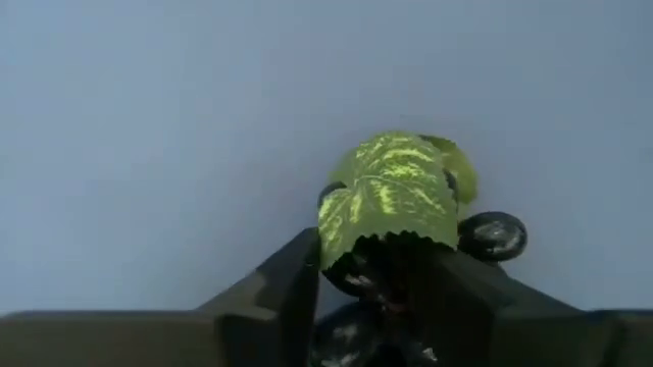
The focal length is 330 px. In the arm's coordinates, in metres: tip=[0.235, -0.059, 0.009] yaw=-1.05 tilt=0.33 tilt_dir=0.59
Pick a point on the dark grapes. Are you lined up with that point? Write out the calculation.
Dark grapes: at (372, 280)
Going straight down, the gripper lands at: (359, 244)
Error right in the picture ≈ 0.004 m
Error up in the picture ≈ -0.008 m
Picture right, in the arm's axes = (cos(yaw), sin(yaw)) = (cos(-1.05), sin(-1.05)) = (0.498, -0.867)
Picture up, in the arm's axes = (-sin(yaw), cos(yaw)) = (0.867, 0.498)
Move = error right × picture right + error up × picture up = 0.004 × (0.498, -0.867) + (-0.008) × (0.867, 0.498) = (-0.005, -0.007) m
New position = tip + move = (0.235, -0.059) + (-0.005, -0.007) = (0.230, -0.066) m
Length of the move = √((-0.005)² + (-0.007)²) = 0.009 m
Lined up (within 0.02 m)? 0.009 < 0.02, so yes
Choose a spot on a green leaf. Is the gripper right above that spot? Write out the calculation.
Green leaf: at (392, 194)
Going straight down, the gripper lands at: (359, 244)
Error right in the picture ≈ 0.006 m
Error up in the picture ≈ 0.017 m
Picture right, in the arm's axes = (cos(yaw), sin(yaw)) = (cos(-1.05), sin(-1.05)) = (0.498, -0.867)
Picture up, in the arm's axes = (-sin(yaw), cos(yaw)) = (0.867, 0.498)
Move = error right × picture right + error up × picture up = 0.006 × (0.498, -0.867) + 0.017 × (0.867, 0.498) = (0.018, 0.003) m
New position = tip + move = (0.235, -0.059) + (0.018, 0.003) = (0.253, -0.056) m
Length of the move = √(0.018² + 0.003²) = 0.018 m
Lined up (within 0.02 m)? 0.018 < 0.02, so yes
